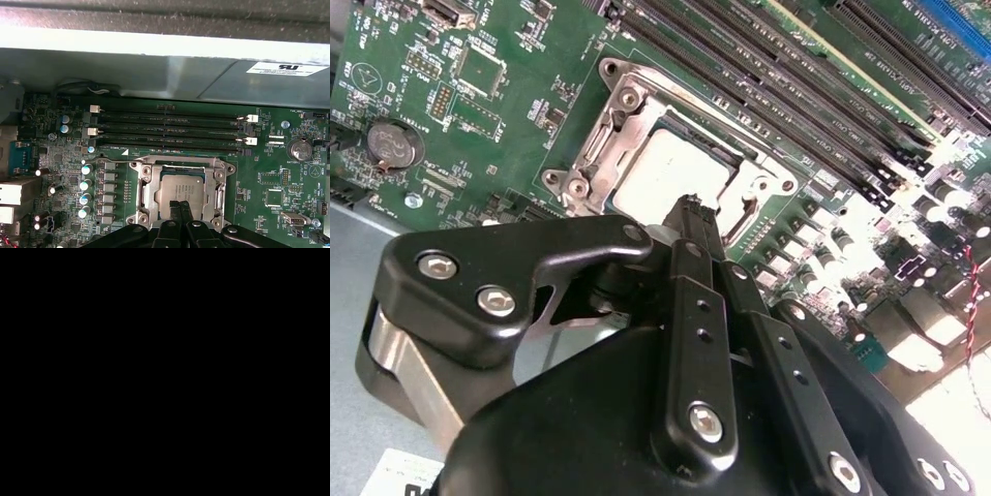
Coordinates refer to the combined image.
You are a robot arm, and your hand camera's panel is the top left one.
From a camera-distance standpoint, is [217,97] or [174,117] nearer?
[217,97]

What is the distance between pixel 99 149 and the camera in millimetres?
199

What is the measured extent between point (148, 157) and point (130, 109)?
0.161 feet

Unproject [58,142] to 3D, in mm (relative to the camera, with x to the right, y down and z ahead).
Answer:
(-104, 15, 199)

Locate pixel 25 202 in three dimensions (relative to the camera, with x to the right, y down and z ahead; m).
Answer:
(-0.122, 0.066, 0.177)

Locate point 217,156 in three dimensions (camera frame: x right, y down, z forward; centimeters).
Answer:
(5.1, 2.9, 19.8)

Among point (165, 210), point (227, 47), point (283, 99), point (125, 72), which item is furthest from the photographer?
point (165, 210)

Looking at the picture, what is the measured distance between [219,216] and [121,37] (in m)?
0.19

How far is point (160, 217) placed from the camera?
19.1cm

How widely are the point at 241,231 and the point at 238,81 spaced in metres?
0.08

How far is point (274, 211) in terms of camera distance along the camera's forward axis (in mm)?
199

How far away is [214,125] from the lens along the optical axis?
197 mm

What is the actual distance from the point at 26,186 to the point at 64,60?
0.414 ft

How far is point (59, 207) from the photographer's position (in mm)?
198

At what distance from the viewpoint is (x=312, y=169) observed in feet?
0.66

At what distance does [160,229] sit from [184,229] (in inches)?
0.54

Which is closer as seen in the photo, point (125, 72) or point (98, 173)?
point (125, 72)

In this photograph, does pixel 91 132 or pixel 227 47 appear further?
pixel 91 132

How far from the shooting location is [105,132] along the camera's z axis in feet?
0.65

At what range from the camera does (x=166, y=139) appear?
0.648ft

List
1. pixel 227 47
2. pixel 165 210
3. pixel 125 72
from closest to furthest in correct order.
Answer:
pixel 227 47 → pixel 125 72 → pixel 165 210

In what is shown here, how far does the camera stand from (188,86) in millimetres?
142

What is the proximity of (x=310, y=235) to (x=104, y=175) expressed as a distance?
20.9cm
